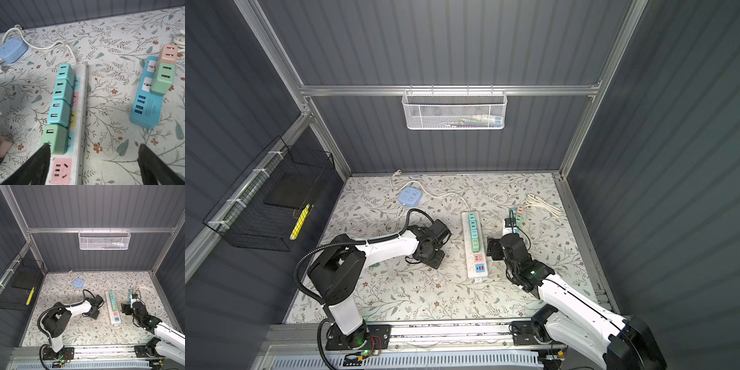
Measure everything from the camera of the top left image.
distance gripper fingertips→the green plug near (54,139)? 9 cm
For alignment with the white power strip near (82,112), is a left correction of the hand required? Write 1 for yes and 0 for no. 1
Robot, how far forward along the approach axis is the blue strip near (146,109) from your fingertips? 10 cm
How much reach is still needed along the approach axis to get level with the white power strip near (82,112)? 12 cm
